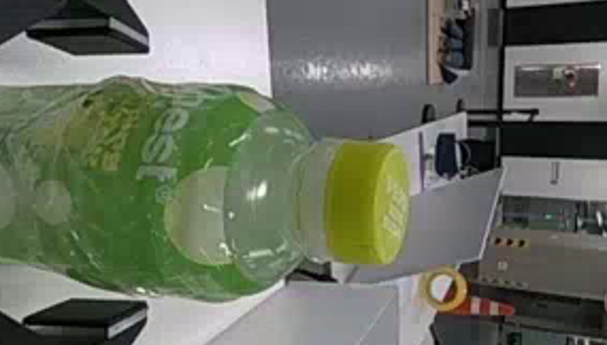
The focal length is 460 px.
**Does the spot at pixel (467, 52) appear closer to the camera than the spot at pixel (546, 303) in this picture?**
yes

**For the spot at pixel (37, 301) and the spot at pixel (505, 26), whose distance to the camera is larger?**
the spot at pixel (505, 26)

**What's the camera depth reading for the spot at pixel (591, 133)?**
9.14m

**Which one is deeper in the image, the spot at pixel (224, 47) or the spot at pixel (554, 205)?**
the spot at pixel (554, 205)

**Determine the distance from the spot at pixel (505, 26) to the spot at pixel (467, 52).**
5.86m

